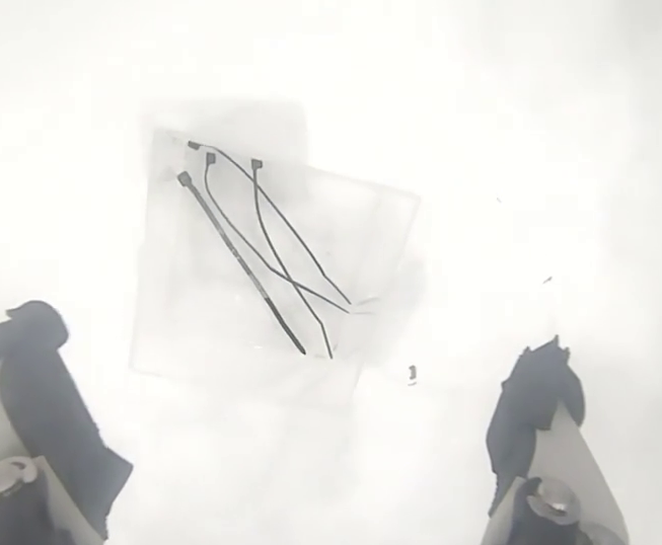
(1) please estimate depth for the spot at pixel (x=215, y=440)
(Unit: centimetres) Number only.
Solution: 23.3
(2) If I'm looking through this camera, how far away is the spot at pixel (x=222, y=504) in centimetres? Number only.
Solution: 24.5
(3) What distance separates the spot at pixel (x=448, y=142) from the camera in centimetres? Number only.
Solution: 20.5
(4) Who is nearer to the camera, the spot at pixel (x=328, y=224) or the spot at pixel (x=207, y=536)?
Solution: spot at pixel (x=328, y=224)
(5) How far back from the lens is the spot at pixel (x=346, y=273) in centimetres? Number only.
Solution: 21.5
(6) how far away is the spot at pixel (x=215, y=440) from the spot at pixel (x=346, y=273)
(Unit: centimetres) Number only.
Solution: 11.6
